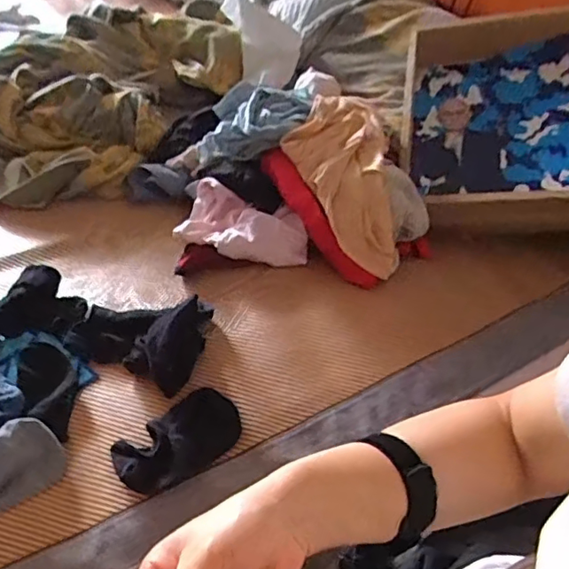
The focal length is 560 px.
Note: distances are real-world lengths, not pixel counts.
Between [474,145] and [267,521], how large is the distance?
0.84 meters

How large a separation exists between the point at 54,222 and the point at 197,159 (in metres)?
0.24

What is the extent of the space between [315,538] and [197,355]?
1.138ft

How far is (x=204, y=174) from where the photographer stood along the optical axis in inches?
34.04

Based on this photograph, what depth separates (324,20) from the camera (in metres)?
1.20

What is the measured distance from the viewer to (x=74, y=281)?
0.76 meters

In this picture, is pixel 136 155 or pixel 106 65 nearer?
pixel 136 155

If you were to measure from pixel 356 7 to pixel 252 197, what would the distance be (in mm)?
608

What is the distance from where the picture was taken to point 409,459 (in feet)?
1.22

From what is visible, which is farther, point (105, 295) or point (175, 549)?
point (105, 295)

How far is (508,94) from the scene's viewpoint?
1008mm

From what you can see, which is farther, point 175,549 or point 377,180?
point 377,180

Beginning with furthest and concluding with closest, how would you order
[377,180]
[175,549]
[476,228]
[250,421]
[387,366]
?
[476,228]
[377,180]
[387,366]
[250,421]
[175,549]

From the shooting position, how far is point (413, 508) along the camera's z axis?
1.200ft

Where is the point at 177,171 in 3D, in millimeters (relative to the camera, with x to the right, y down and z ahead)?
(-165, -164, 878)

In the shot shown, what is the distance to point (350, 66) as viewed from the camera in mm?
1170

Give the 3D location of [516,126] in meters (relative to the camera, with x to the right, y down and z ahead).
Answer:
(0.367, -0.242, 0.984)

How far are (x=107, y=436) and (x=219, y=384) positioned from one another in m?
0.14

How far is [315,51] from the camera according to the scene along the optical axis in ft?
3.93

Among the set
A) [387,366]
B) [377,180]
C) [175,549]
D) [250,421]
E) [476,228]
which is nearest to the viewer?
[175,549]

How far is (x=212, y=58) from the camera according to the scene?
43.96 inches

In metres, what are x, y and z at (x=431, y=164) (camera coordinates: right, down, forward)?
(0.243, -0.192, 1.012)

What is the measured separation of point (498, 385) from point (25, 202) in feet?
2.35
